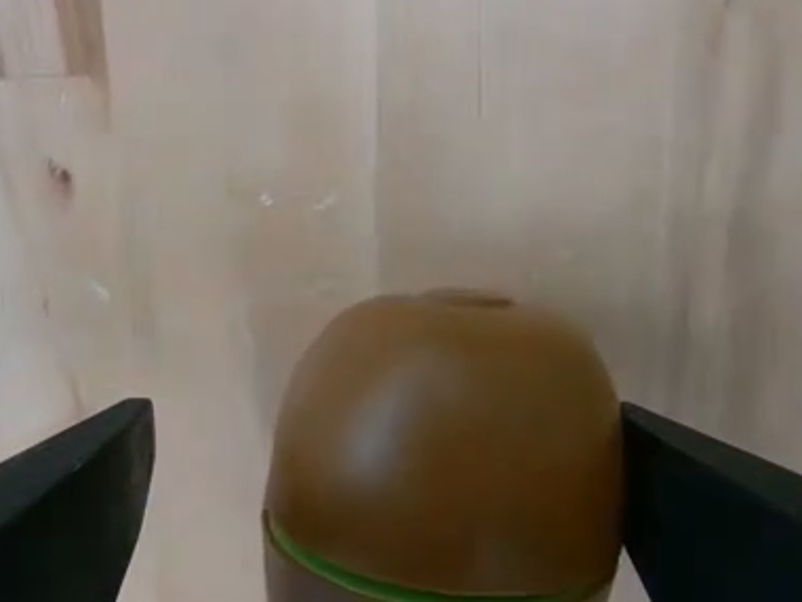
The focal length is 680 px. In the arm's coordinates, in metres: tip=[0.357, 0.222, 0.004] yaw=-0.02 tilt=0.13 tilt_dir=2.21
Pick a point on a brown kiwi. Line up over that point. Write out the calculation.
Brown kiwi: pixel (445, 468)
Going straight down, the gripper lands at: (392, 436)
Error right in the image ~ 0.006 m
Error up in the image ~ 0.006 m (measured in the arm's xy plane; from this camera angle, the point appears below the landing spot)
Image right, in the arm's axes = (cos(yaw), sin(yaw)) = (cos(-0.02), sin(-0.02)) = (1.000, -0.020)
Image up, in the arm's axes = (-sin(yaw), cos(yaw)) = (0.020, 1.000)
Move = error right * image right + error up * image up = 0.006 * (1.000, -0.020) + 0.006 * (0.020, 1.000) = (0.006, 0.006) m
New position = tip + move = (0.357, 0.222) + (0.006, 0.006) = (0.363, 0.228) m
Length of the move = sqrt(0.006**2 + 0.006**2) = 0.008 m
Lined up already (within 0.02 m)? 0.008 < 0.02, so yes
